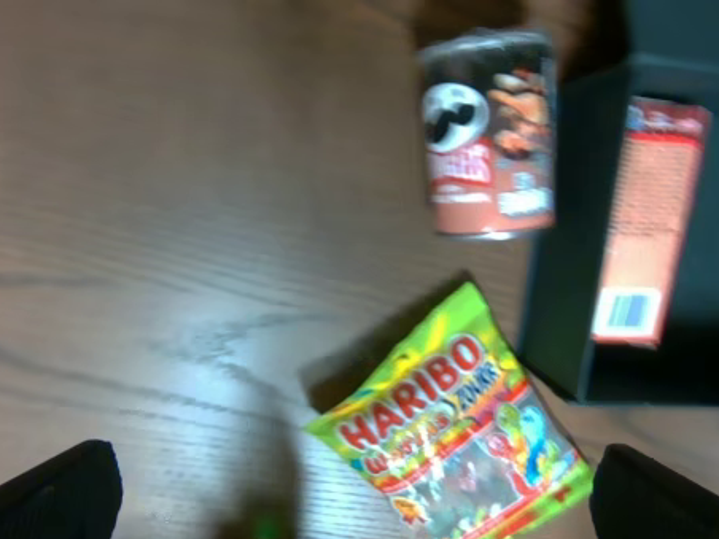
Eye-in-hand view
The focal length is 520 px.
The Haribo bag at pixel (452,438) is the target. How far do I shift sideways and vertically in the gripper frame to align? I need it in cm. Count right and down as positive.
6.7, 16.7
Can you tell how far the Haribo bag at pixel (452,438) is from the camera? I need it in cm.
34.0
